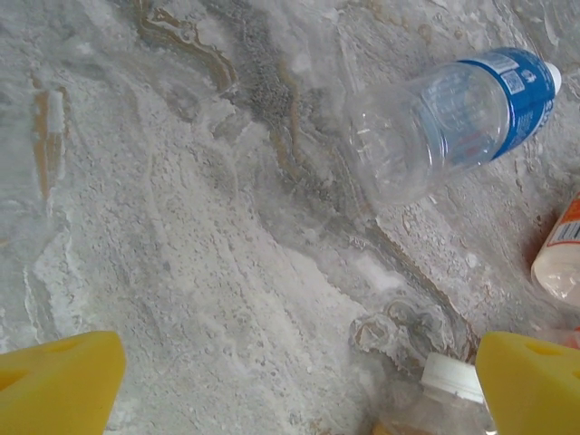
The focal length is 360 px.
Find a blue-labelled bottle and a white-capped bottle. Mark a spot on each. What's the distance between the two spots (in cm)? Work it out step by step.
Blue-labelled bottle: at (453, 112), depth ≈ 17.5 cm
White-capped bottle: at (444, 394), depth ≈ 18.0 cm
Offset in the image plane ≈ 14.2 cm
Depth offset = 18.0 - 17.5 = 0.5 cm
Straight-line distance = sqrt(offset in the image plane^2 + depth offset^2) = sqrt(14.2^2 + 0.5^2) = 14.2 cm
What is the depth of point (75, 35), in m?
0.166
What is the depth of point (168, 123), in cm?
17.8
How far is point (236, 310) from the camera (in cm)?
18.2
